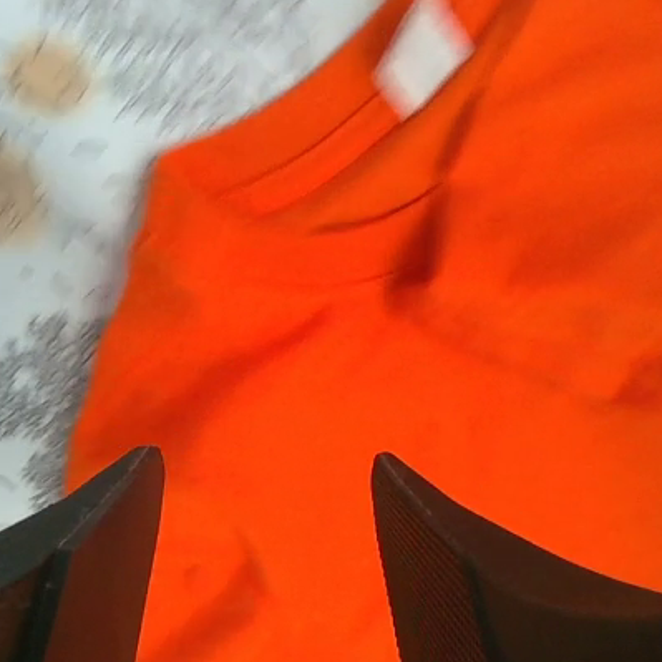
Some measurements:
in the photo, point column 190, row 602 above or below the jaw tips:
Below
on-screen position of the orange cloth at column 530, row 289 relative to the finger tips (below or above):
Above
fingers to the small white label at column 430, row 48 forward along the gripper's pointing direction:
5.2 inches
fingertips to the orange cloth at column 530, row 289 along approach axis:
3.6 inches
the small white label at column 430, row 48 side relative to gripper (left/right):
Right
